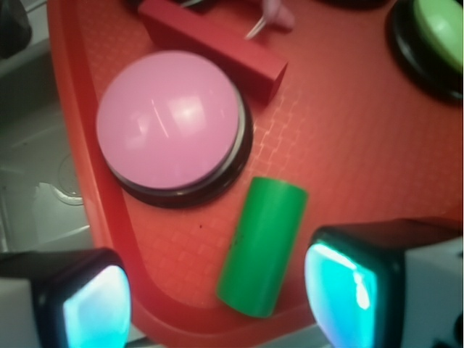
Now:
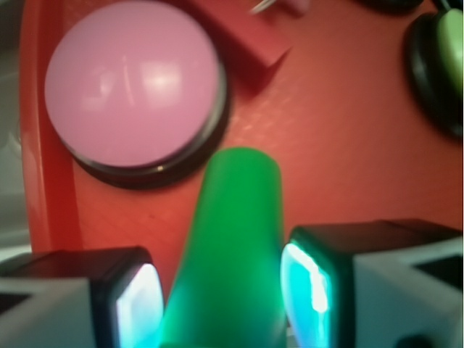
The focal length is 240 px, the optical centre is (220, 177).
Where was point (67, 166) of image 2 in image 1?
[119, 197]
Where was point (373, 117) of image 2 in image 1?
[375, 101]
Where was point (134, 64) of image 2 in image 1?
[164, 102]
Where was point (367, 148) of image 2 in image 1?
[376, 130]
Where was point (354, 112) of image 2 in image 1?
[357, 101]
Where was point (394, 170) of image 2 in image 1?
[405, 143]
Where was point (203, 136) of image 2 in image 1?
[230, 149]
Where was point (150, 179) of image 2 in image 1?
[193, 194]
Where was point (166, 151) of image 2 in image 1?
[203, 167]
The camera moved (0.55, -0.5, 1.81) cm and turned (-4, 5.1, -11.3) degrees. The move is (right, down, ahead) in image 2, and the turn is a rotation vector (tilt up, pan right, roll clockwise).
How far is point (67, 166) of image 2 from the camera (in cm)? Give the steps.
In image 1: (119, 197)
Lens distortion: too large to triangulate
Estimated depth ~ 12.3 cm
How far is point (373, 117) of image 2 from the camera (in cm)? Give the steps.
In image 1: (375, 101)
Lens distortion: too large to triangulate
Estimated depth ~ 13.5 cm
